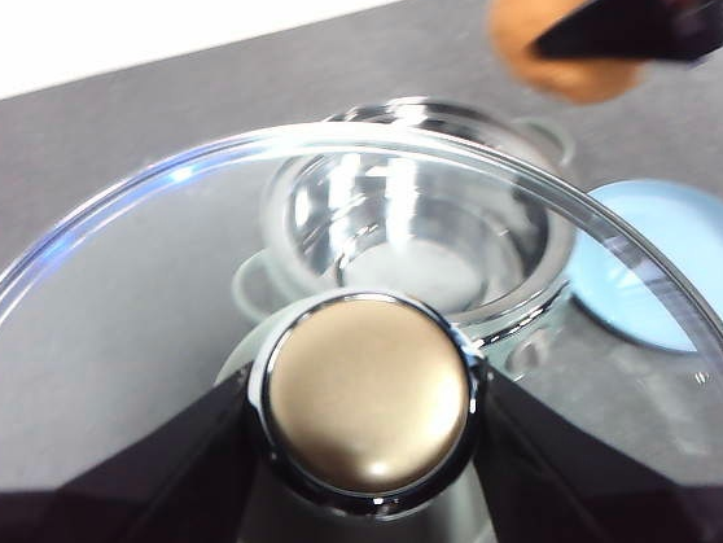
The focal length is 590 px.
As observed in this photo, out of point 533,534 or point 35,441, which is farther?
point 35,441

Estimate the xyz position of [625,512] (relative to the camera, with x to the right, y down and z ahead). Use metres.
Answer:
(0.029, 0.027, 0.067)

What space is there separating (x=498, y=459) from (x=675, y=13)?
268 mm

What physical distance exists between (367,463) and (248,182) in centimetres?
58.3

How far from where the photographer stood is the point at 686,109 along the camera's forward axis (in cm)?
71.6

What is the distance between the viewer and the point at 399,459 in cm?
9.9

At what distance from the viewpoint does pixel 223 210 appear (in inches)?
24.60

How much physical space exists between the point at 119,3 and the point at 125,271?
1.264 feet

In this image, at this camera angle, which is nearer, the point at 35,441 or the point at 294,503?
the point at 294,503

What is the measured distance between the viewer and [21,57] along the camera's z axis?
740mm

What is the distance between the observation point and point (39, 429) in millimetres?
482

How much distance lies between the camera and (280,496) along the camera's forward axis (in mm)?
111

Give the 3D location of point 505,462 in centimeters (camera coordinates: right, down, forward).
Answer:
(2.5, 3.3, 10.1)

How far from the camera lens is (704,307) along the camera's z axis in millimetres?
163

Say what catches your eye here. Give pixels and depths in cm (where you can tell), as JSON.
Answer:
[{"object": "potato", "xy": [526, 9], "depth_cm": 32.4}, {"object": "lid", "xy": [110, 284], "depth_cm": 57.0}, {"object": "plate", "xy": [679, 265]}, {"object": "steamer", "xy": [420, 233], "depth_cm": 45.2}]

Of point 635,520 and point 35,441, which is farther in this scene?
point 35,441

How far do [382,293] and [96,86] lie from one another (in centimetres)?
79.3

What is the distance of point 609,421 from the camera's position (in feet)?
1.56
